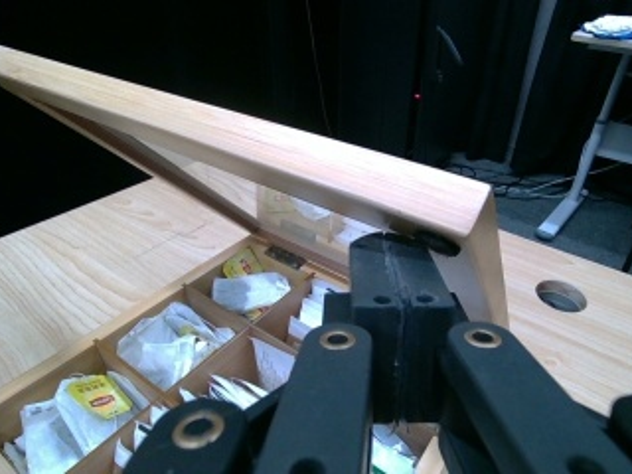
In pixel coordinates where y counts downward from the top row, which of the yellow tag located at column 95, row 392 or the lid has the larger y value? The yellow tag.
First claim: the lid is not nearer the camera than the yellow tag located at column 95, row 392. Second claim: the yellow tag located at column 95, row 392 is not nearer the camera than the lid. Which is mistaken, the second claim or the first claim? The first claim.
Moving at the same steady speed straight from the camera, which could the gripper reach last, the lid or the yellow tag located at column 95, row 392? The yellow tag.
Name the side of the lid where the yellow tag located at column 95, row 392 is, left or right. Left.
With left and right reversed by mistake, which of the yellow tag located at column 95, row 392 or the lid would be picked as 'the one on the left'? The lid.
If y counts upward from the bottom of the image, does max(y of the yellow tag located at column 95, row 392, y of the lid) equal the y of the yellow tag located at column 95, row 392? No.
